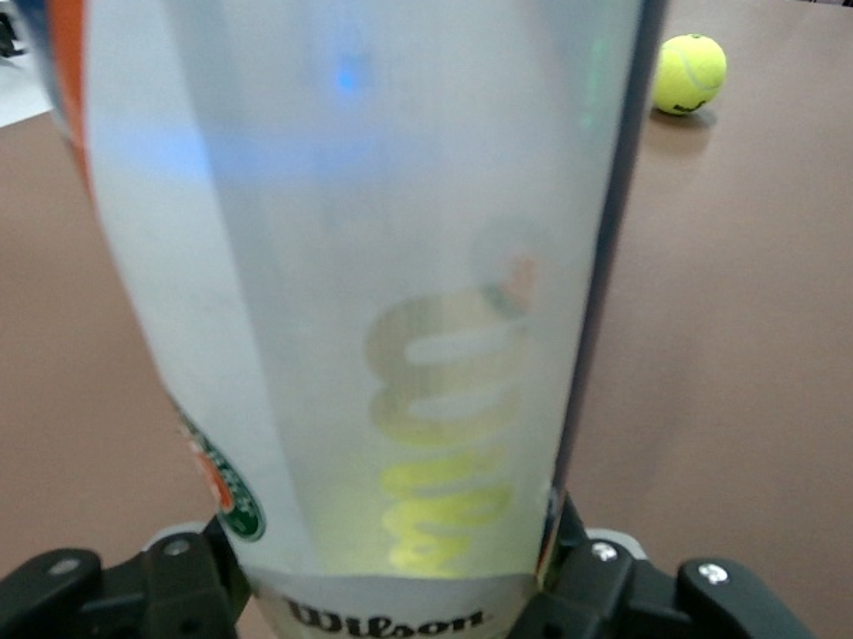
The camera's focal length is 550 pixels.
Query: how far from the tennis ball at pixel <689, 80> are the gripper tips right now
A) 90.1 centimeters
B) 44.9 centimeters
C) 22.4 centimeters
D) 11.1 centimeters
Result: B
